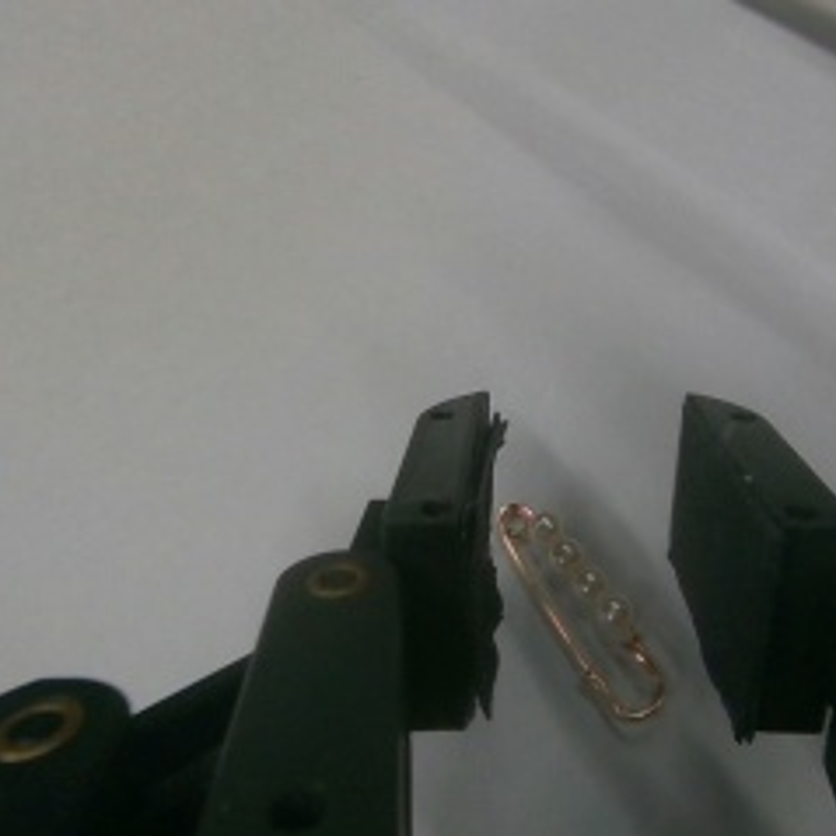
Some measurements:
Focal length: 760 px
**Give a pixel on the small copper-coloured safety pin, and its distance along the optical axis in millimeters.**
(582, 613), 117 millimetres

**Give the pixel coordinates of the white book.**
I can't spot any white book.

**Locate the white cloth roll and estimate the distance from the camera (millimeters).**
I can't tell, because I don't see any white cloth roll.

